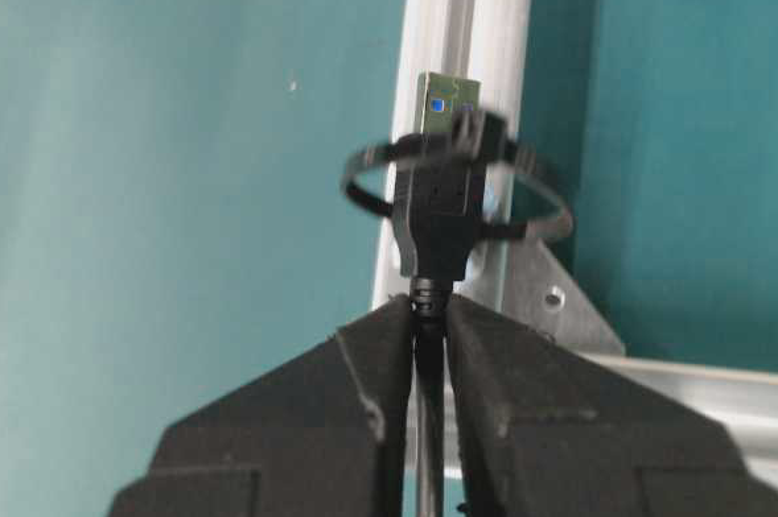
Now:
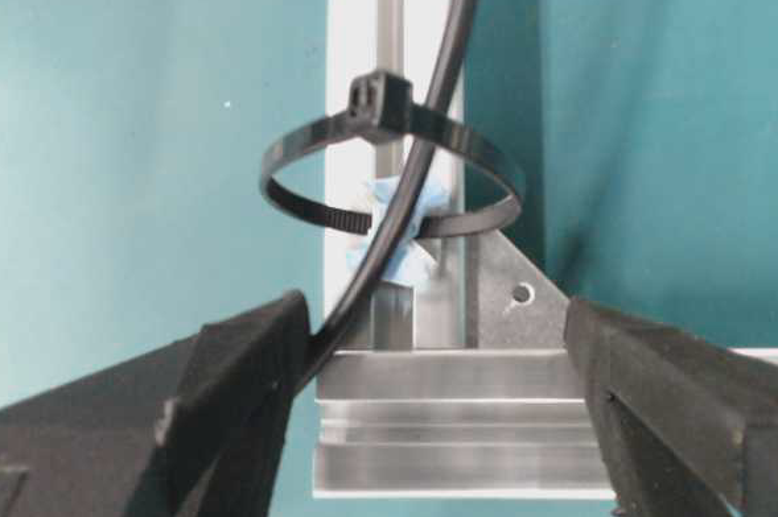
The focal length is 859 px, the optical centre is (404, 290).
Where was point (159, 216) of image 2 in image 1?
[216, 185]
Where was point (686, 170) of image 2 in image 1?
[711, 197]
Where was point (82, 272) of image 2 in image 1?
[140, 229]
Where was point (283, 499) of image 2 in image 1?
hidden
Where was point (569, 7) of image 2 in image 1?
[621, 29]
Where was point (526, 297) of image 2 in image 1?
[557, 302]
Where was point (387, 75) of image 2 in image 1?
[487, 113]
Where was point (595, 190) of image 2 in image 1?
[625, 206]
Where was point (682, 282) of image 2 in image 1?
[695, 300]
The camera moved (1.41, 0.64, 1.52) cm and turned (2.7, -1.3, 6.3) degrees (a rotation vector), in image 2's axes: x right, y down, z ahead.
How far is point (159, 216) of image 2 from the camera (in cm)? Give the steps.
In image 1: (216, 185)
Lens distortion: small
Without the rotation = (216, 185) rotated by (-2.7, 1.3, -6.3) degrees = (229, 246)
Shift in x = 229 - 159 = 70 px
Pixels from centre = 229 - 404 = -175 px
Depth = (focal length * move right - pixels from centre * move ahead) / shift = (859 * 1.41 - (-175) * 1.52) / 70 = (1211.19 - (-266)) / 70 = 1477.19 / 70 = 21.1 cm
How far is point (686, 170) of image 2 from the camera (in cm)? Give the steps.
In image 1: (711, 197)
Lens distortion: small
Without the rotation = (711, 197) rotated by (-2.7, 1.3, -6.3) degrees = (722, 203)
Shift in x = 722 - 686 = 36 px
Pixels from centre = 722 - 404 = 318 px
Depth = (focal length * move right - pixels from centre * move ahead) / shift = (859 * 1.41 - 318 * 1.52) / 36 = (1211.19 - 483.36) / 36 = 727.83 / 36 = 20.2 cm
